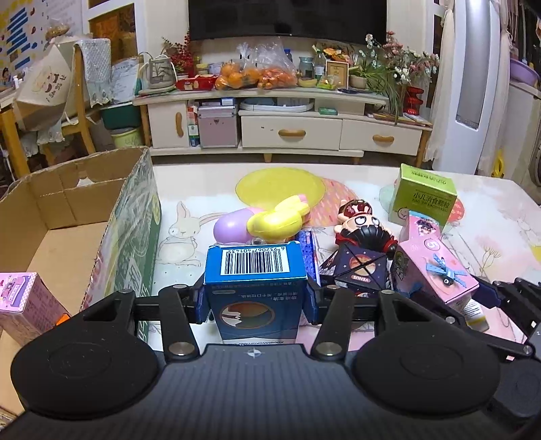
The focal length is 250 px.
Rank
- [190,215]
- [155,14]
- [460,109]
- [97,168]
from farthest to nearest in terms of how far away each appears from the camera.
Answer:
[155,14] → [460,109] → [190,215] → [97,168]

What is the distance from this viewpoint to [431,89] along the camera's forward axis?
1092 mm

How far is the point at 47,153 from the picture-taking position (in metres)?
1.245

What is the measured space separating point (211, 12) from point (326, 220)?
1.385 meters

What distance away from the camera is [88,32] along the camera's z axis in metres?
1.125

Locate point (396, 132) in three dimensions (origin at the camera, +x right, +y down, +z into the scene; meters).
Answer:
(0.700, -0.439, 1.114)

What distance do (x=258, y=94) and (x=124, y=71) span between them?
90.8 cm

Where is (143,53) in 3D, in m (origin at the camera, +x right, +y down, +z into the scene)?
(-0.695, -1.017, 1.238)

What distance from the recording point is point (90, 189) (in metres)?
0.295

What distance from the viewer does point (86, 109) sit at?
1.217 metres

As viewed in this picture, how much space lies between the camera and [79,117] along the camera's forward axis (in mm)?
1131

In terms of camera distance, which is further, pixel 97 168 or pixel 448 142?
pixel 448 142

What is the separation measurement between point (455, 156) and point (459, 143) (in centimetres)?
7.8

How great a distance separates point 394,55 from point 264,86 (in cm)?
74.9

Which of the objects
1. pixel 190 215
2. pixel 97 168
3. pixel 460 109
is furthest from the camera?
pixel 460 109

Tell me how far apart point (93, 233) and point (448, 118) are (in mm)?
1449

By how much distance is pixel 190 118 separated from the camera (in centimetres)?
121.8

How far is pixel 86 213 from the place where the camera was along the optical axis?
314 mm

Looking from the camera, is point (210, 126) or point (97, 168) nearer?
point (97, 168)

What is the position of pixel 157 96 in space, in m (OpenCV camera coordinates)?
(-0.513, -0.632, 1.156)

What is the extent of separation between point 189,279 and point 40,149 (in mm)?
1698

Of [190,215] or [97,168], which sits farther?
[190,215]

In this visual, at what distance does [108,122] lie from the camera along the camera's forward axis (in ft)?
4.287
